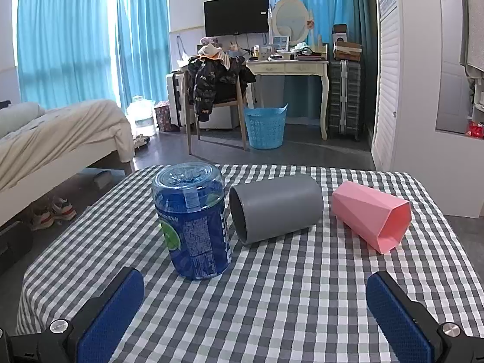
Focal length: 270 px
If the picture were rotated 270 degrees clockwise, would the grey cup at x=278, y=207 appear above or below the blue cut-bottle cup at x=194, y=223? Answer in JSON.
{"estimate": "above"}
Coming at the blue cut-bottle cup at x=194, y=223 from the same side as the grey cup at x=278, y=207: is that the left or right in the camera image? Answer in JSON.
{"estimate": "right"}
